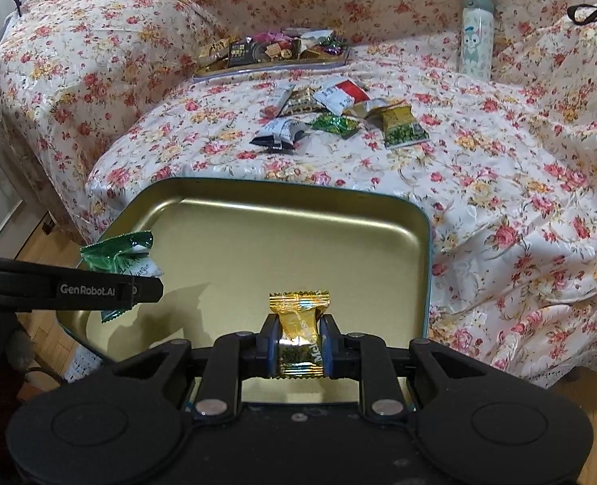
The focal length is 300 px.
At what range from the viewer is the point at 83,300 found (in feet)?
0.39

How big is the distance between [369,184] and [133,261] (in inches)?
8.49

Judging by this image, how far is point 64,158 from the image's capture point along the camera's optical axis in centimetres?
37.6

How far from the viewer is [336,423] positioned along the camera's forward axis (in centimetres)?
5.2

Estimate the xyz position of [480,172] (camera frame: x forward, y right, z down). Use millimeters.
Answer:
(270, 193, -75)

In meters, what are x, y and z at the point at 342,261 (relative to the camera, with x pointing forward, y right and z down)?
(0.254, 0.037, 0.016)

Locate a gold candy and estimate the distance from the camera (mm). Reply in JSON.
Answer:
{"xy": [299, 332], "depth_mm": 129}

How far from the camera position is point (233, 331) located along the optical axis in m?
0.23

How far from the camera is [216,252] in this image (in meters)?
0.28

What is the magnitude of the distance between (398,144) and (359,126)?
60 millimetres

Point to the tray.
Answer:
[425, 241]

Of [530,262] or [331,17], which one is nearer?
[530,262]

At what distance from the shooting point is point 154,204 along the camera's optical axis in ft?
1.09

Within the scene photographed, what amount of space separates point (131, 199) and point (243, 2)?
1.796 ft

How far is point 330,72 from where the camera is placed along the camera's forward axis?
0.46 meters

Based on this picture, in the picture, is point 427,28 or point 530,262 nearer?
point 530,262

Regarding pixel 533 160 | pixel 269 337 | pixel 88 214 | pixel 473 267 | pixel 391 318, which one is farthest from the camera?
pixel 88 214

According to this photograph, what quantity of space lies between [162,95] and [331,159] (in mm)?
478

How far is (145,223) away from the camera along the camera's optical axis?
32.4cm
